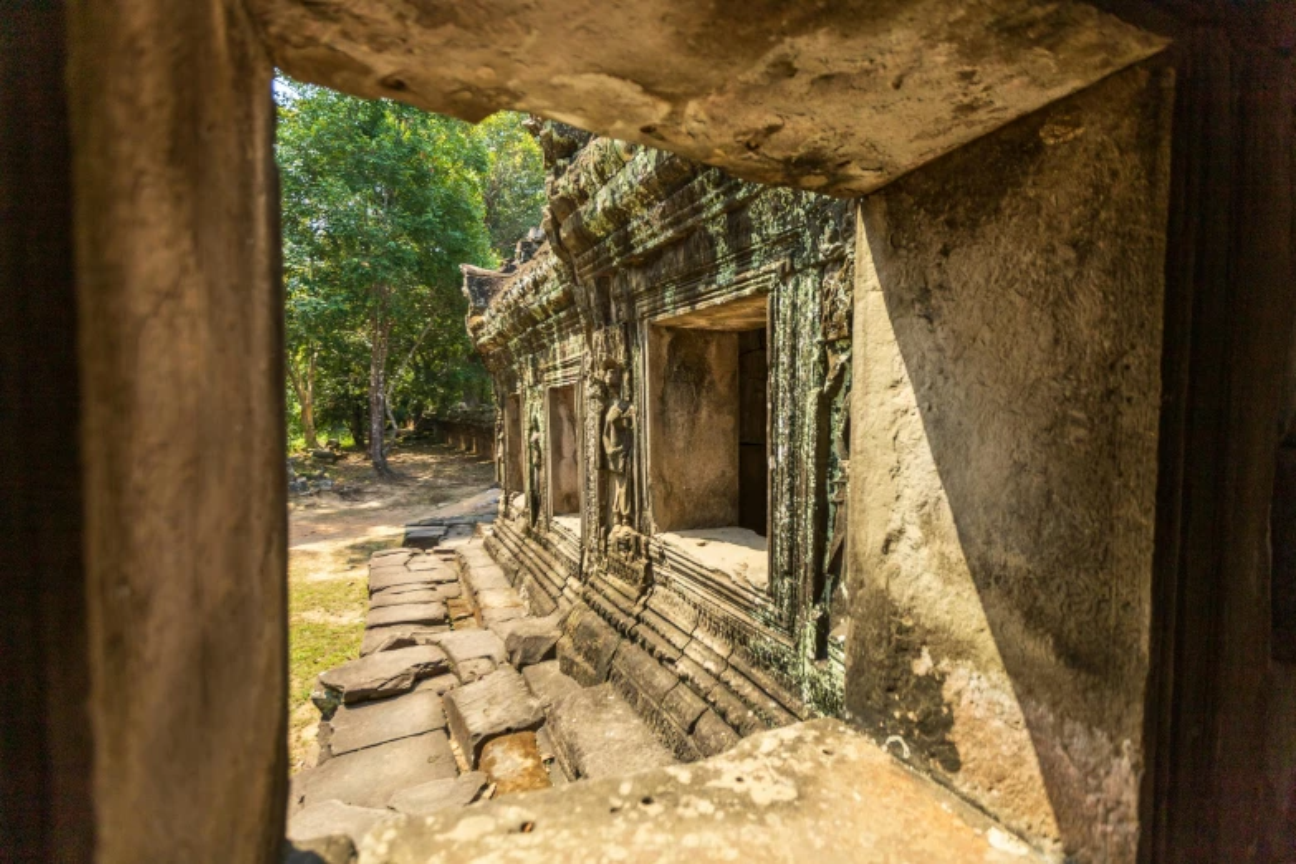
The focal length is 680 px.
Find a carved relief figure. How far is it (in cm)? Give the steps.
Pixel: (618, 449)
Edges: (614, 368), (621, 533)
Span in the image = √((621 − 614)² + (533 − 368)²) = 165 px
Real span ≈ 96.6 cm
Distance = focal length × real span / span in the image = 680 × 96.6 / 165 = 398.1 cm
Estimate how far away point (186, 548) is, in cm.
94.9
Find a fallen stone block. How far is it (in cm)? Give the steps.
Pixel: (378, 772)
Edges: (297, 793), (452, 752)
Span in the image = √((452 − 297)² + (793 − 752)²) = 160 px
Real span ≈ 74.6 cm
Distance = focal length × real span / span in the image = 680 × 74.6 / 160 = 317.0 cm
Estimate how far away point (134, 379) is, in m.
0.905
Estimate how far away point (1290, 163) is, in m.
1.249
